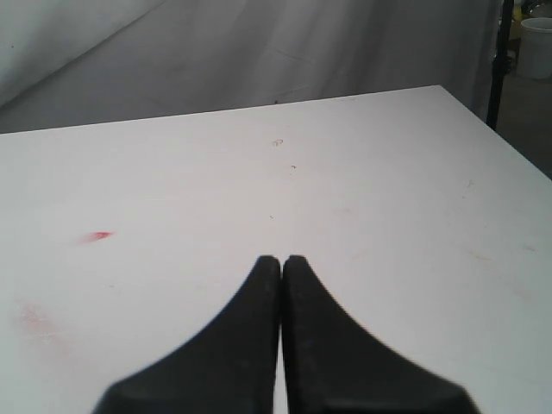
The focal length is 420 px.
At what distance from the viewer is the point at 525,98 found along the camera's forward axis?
2180 mm

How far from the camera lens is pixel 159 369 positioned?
0.203 feet

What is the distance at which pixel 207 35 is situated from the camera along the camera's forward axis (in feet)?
2.892

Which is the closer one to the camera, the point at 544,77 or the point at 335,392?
the point at 335,392

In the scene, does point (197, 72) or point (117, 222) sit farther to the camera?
point (197, 72)

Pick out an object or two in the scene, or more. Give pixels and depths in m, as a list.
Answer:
- black pole (498, 60): 0.914 m

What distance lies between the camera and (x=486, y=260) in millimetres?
367

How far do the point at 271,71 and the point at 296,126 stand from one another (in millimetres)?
369

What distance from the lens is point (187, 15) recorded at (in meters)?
0.857

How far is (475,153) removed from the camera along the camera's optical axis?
511 mm

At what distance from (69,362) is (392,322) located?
24.0 cm

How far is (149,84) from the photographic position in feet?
2.997

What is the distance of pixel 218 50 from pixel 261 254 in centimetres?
62.6

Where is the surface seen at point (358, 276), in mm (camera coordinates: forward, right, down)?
(362, 71, 73)

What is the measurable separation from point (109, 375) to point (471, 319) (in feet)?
0.871

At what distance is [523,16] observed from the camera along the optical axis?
8.981 feet

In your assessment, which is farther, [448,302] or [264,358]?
[448,302]

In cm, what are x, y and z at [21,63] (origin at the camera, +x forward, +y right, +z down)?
(84.4, -49.9, -25.0)
